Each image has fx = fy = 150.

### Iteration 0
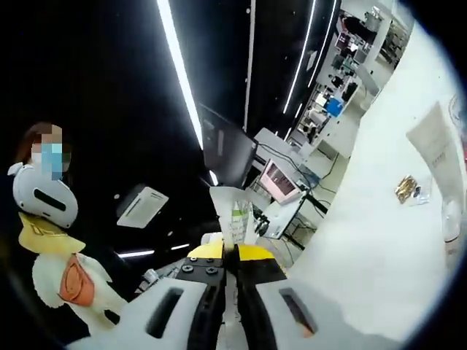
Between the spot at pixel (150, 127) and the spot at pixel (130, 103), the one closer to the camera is the spot at pixel (130, 103).
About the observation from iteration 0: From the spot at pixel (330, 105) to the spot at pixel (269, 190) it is 2.39 meters.

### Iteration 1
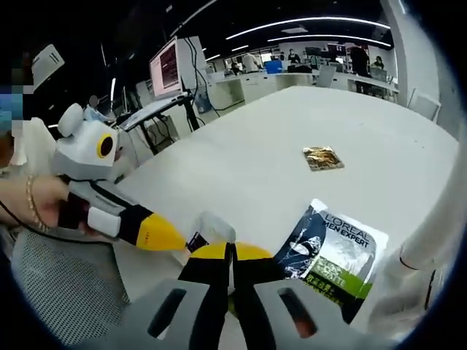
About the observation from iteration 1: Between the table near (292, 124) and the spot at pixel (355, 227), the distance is 0.31 meters.
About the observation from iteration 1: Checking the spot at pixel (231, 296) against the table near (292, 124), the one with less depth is the spot at pixel (231, 296).
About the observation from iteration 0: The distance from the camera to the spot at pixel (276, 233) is 0.65 meters.
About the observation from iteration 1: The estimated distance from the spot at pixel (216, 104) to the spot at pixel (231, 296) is 3.74 meters.
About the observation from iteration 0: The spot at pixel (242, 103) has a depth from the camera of 3.43 meters.
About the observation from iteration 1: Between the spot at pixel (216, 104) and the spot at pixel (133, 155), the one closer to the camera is the spot at pixel (133, 155).
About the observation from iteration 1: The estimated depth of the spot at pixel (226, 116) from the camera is 0.56 meters.
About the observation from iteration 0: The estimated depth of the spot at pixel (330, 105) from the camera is 2.18 meters.
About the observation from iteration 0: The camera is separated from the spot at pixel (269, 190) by 1.00 meters.
